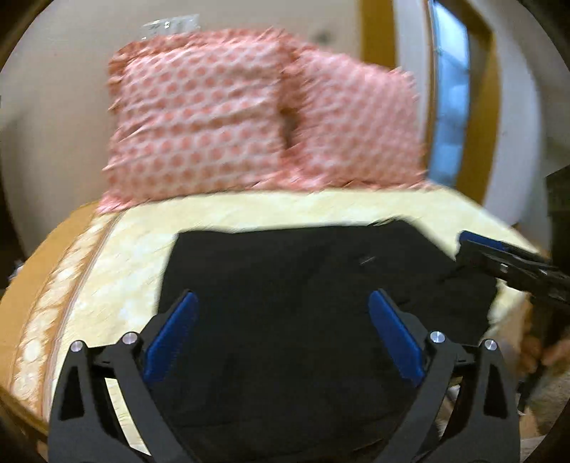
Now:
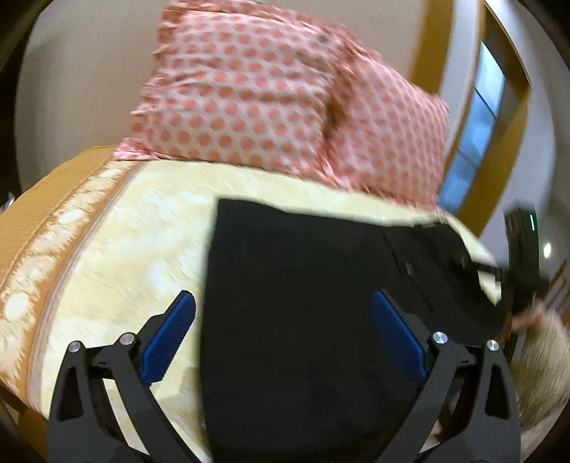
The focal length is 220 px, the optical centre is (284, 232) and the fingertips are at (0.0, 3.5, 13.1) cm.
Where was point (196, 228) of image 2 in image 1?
[160, 265]
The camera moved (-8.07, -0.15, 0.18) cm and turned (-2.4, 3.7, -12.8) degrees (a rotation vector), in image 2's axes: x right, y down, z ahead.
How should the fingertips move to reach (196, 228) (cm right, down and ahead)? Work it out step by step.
Match in image 1: (160, 265)
Lens distortion: too large to triangulate
Depth by eye ~ 24.0 cm
Right of the camera ~ -10.2 cm
Down from the camera ~ -0.6 cm
From the fingertips = (right, down, depth) - fingertips = (-10.2, -0.6, 24.0) - (0.0, 3.5, 13.1) = (-10.2, -4.1, 10.9) cm
Between the fingers? no
